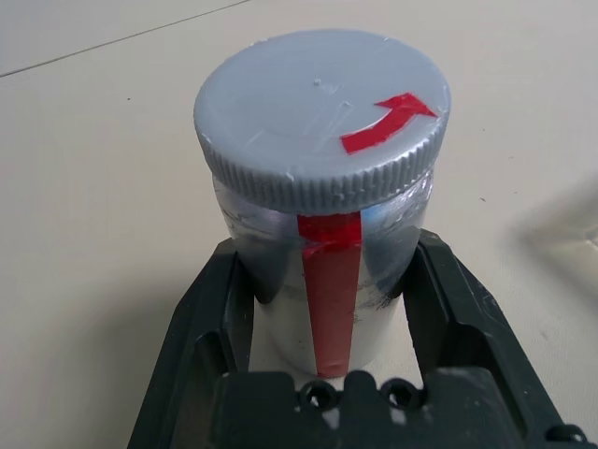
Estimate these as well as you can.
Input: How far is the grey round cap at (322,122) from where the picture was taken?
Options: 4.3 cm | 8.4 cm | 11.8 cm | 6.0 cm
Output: 6.0 cm
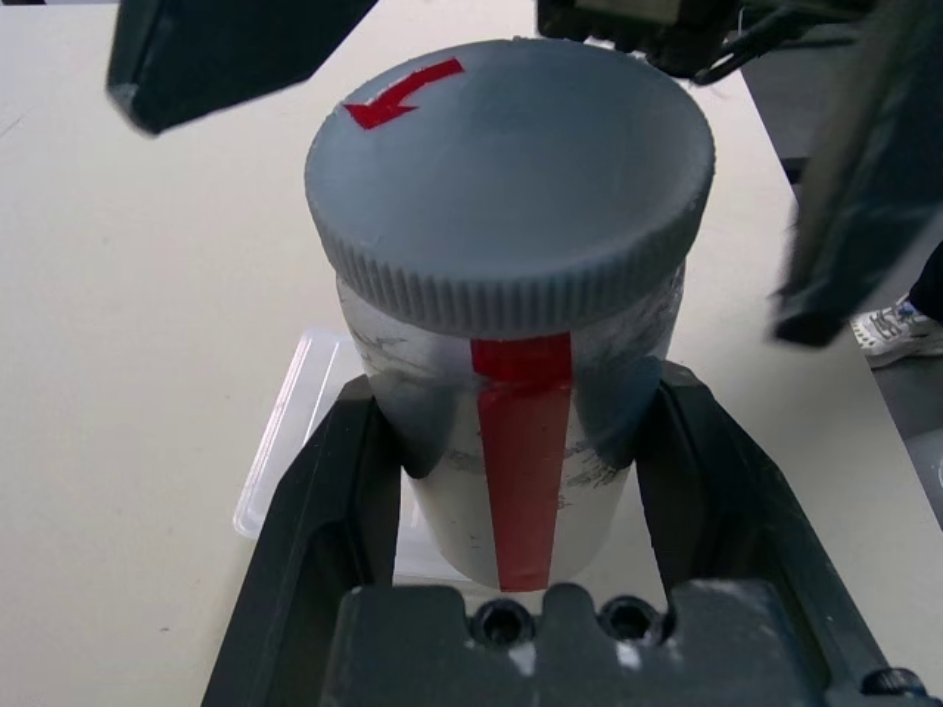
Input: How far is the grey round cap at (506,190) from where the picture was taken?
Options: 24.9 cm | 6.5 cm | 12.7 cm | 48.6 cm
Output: 6.5 cm
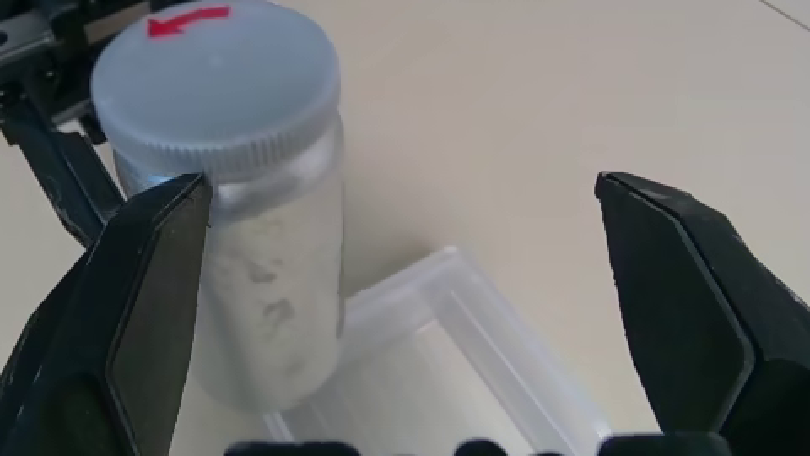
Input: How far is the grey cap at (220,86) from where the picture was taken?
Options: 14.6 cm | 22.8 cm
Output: 14.6 cm
